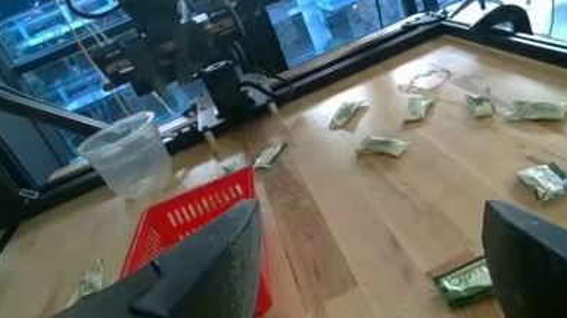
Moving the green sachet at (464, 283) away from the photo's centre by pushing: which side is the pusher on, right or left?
left
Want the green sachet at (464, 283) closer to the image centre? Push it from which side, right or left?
right
